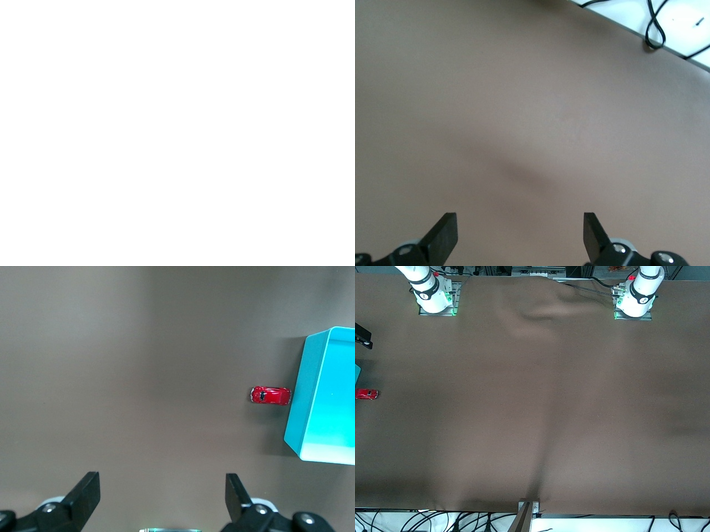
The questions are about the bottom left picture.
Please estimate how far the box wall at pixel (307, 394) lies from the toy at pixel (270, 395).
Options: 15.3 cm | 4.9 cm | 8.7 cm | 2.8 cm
8.7 cm

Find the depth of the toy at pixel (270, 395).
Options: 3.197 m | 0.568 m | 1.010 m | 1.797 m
0.568 m

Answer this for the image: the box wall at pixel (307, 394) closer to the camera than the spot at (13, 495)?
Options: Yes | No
Yes

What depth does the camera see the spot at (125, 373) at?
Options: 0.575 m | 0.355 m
0.575 m

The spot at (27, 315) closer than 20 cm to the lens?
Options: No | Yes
No

